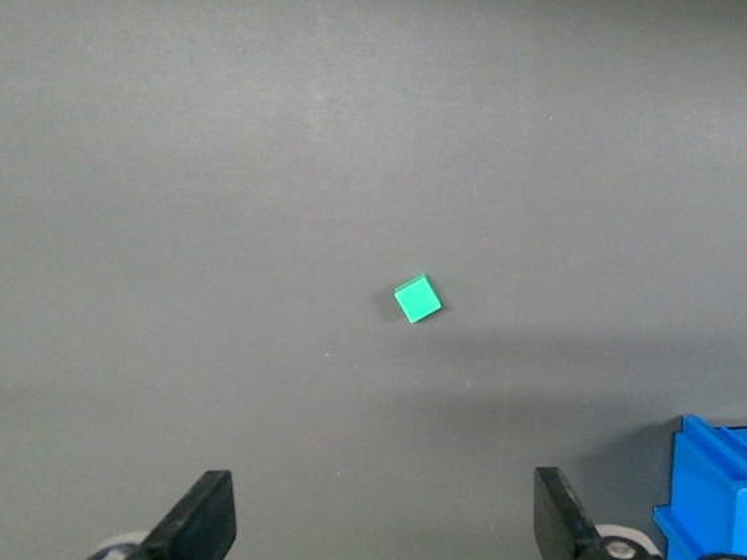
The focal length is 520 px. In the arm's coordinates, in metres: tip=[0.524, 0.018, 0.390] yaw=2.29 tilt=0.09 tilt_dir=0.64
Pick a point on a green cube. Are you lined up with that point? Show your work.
Green cube: pixel (418, 299)
Spot straight below the gripper: (410, 304)
Error right in the image ≈ 0.009 m
Error up in the image ≈ 0.006 m
Image right, in the arm's axes = (cos(yaw), sin(yaw)) = (cos(2.29), sin(2.29)) = (-0.659, 0.752)
Image up, in the arm's axes = (-sin(yaw), cos(yaw)) = (-0.752, -0.659)
Move = error right × image right + error up × image up = 0.009 × (-0.659, 0.752) + 0.006 × (-0.752, -0.659) = (-0.010, 0.003) m
Goal = tip + move = (0.524, 0.018) + (-0.010, 0.003) = (0.514, 0.021) m
Length of the move = √((-0.010)² + 0.003²) = 0.010 m
Lined up (within 0.02 m)? 0.010 < 0.02, so yes
